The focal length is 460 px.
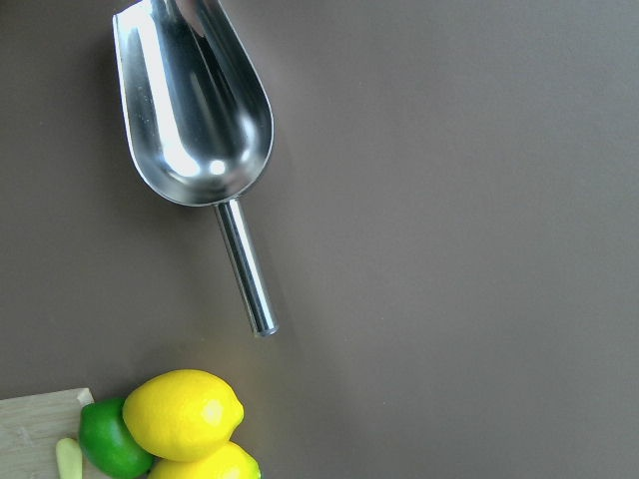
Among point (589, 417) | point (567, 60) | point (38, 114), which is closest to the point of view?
point (567, 60)

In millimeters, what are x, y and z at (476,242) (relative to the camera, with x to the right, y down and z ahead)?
(118, 4, 349)

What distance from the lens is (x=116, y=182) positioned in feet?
1.153

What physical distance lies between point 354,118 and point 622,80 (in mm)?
184

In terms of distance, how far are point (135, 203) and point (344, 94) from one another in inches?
7.03

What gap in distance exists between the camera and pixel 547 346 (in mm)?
368

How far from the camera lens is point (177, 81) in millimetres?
313

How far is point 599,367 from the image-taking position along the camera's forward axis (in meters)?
0.370

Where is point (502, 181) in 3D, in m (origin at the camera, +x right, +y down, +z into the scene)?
(0.132, -0.041, 0.336)

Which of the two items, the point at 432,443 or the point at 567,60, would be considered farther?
the point at 432,443

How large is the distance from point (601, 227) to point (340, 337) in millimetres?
214

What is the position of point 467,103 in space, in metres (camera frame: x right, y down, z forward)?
(0.103, -0.094, 0.323)

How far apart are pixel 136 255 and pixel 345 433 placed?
230 mm

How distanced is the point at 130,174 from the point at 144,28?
10.4 cm

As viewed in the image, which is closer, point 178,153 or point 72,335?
point 178,153

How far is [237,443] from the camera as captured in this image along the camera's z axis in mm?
406

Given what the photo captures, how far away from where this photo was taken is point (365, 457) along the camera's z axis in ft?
1.322

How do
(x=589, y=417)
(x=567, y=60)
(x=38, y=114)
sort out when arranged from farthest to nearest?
1. (x=589, y=417)
2. (x=38, y=114)
3. (x=567, y=60)

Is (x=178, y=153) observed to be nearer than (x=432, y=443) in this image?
Yes

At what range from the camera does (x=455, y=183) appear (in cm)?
33.8

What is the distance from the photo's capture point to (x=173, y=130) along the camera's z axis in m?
0.316

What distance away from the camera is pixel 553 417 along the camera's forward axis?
0.384 metres

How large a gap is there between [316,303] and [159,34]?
0.224m
